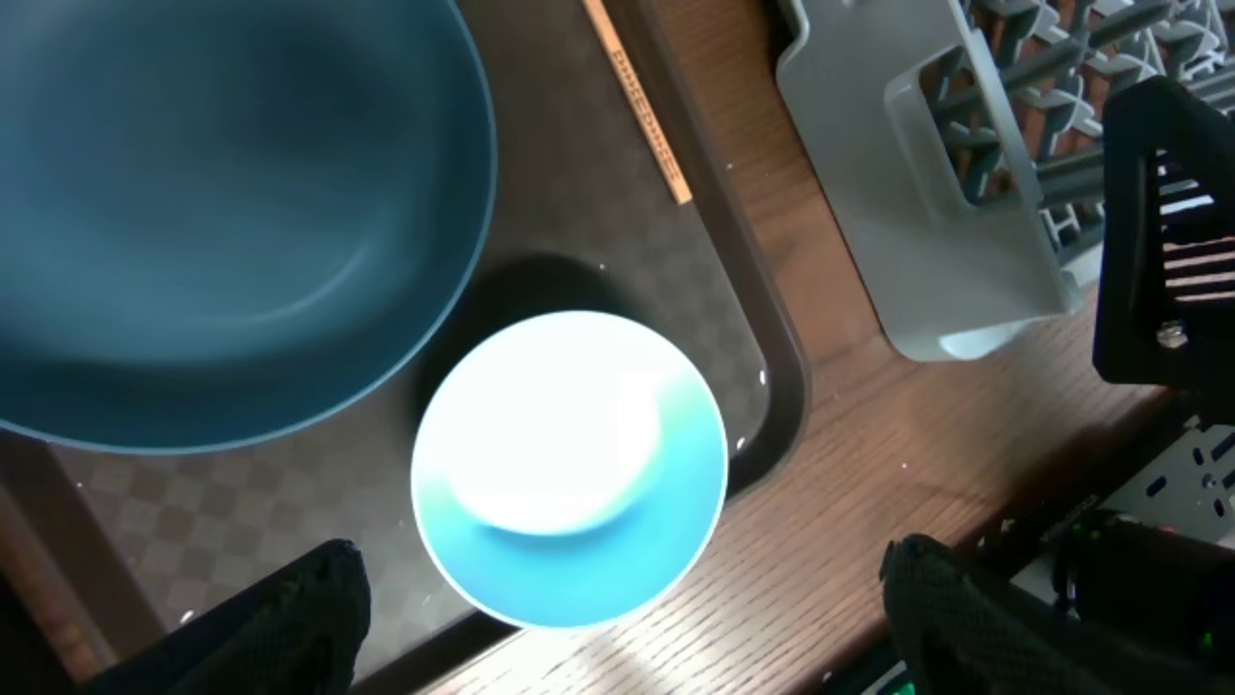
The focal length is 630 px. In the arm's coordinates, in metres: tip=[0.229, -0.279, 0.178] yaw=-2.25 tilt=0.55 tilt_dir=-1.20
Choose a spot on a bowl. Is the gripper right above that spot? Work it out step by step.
Bowl: pixel (570, 470)
Spot straight below the gripper: (496, 432)
Offset right in the image ≈ 0.032 m
Offset up in the image ≈ -0.018 m
Image right, in the arm's axes = (cos(yaw), sin(yaw)) = (cos(-2.25), sin(-2.25)) = (-0.628, -0.778)
Image up, in the arm's axes = (-sin(yaw), cos(yaw)) = (0.778, -0.628)
Move = offset right × image right + offset up × image up = 0.032 × (-0.628, -0.778) + (-0.018) × (0.778, -0.628) = (-0.034, -0.014) m
Goal = tip + move = (0.229, -0.279) + (-0.034, -0.014) = (0.195, -0.293) m
Distance to move = √((-0.034)² + (-0.014)²) = 0.037 m
Lined up (within 0.02 m)? 0.037 ≥ 0.02, so no
